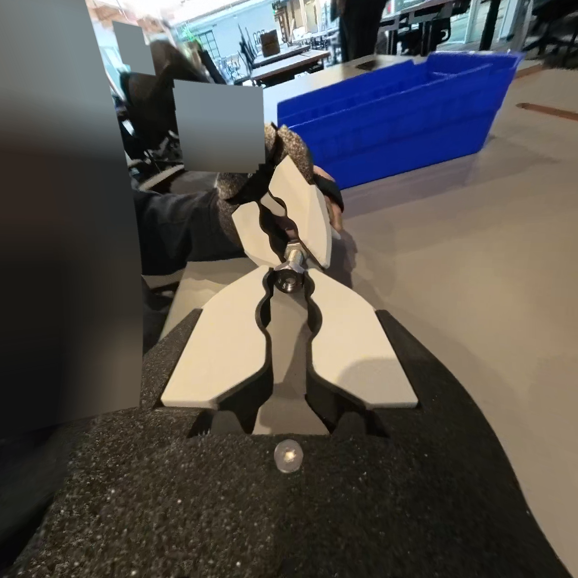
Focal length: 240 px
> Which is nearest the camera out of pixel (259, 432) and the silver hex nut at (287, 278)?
It's the silver hex nut at (287, 278).
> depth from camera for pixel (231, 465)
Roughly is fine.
It's about 2 inches away.
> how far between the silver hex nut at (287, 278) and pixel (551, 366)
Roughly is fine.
About 7 inches apart.
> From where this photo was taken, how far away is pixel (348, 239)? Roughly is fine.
It's roughly 11 inches from the lens.
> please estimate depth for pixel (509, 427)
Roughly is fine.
Somewhere near 5 inches.
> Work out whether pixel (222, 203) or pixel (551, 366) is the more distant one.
The more distant is pixel (222, 203).
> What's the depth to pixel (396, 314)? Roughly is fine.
Close to 8 inches.
